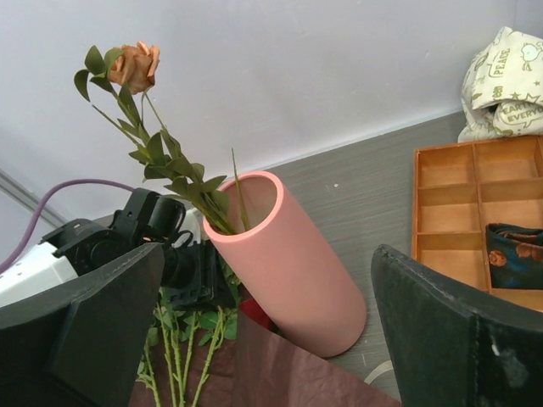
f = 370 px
Between the point at column 110, row 358 and the point at column 90, row 207, which is at greater depth? Reply in plain English. -> the point at column 90, row 207
Between the point at column 478, row 192 and the point at column 441, row 112, which is at greater depth? Reply in plain English. -> the point at column 441, row 112
Between the point at column 347, row 330 and the point at column 259, row 272, which is at greater depth? Reply in plain English. -> the point at column 347, row 330
